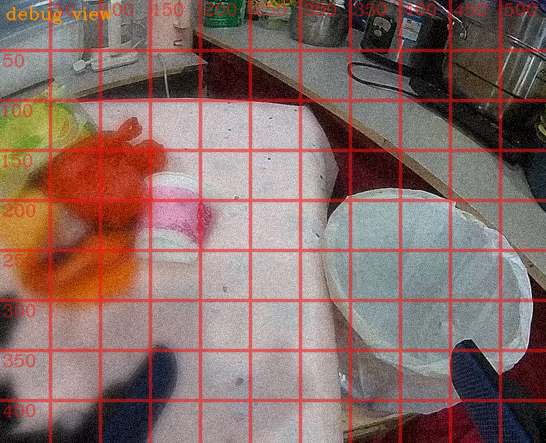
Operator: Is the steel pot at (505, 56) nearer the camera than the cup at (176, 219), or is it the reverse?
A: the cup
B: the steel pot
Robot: A
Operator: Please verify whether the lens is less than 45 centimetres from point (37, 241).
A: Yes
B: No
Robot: A
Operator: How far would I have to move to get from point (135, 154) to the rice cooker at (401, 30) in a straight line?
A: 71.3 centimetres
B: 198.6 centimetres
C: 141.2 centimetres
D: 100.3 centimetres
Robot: A
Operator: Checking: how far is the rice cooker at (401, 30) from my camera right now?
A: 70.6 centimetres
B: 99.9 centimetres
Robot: A
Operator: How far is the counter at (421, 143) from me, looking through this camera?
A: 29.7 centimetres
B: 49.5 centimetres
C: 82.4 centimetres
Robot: B
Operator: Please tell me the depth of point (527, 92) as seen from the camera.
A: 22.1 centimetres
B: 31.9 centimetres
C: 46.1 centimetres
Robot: C
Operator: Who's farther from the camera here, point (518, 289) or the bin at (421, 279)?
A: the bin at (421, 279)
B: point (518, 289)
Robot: A
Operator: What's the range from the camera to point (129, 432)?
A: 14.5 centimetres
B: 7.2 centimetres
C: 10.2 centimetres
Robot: B
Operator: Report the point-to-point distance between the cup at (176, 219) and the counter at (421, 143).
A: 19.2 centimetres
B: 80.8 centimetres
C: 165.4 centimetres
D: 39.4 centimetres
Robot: D
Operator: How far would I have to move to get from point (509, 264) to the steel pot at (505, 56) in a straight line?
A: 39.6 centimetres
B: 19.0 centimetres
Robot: A
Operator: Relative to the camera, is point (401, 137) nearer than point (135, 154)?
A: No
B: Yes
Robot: A
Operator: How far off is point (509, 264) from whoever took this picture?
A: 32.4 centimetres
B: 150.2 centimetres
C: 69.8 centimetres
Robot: A
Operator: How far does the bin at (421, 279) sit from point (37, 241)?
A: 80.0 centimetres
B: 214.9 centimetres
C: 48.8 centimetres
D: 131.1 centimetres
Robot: C
